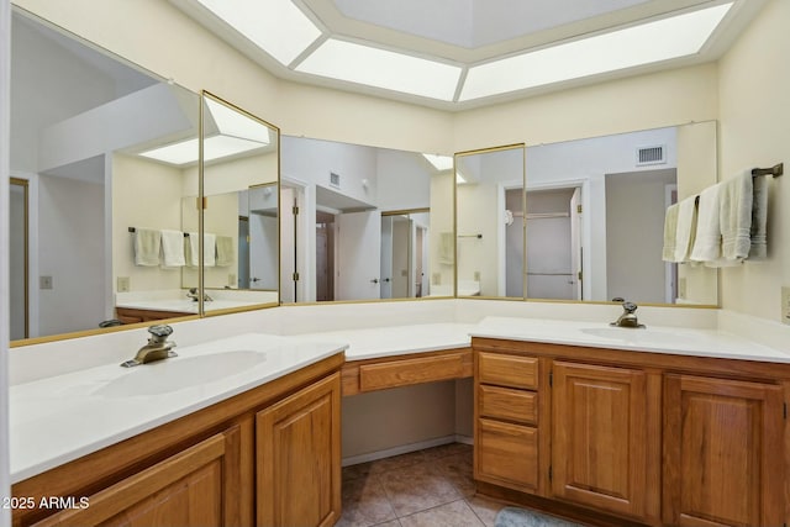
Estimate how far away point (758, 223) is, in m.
1.462
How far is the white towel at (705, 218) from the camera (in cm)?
163.2
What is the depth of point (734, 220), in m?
1.479
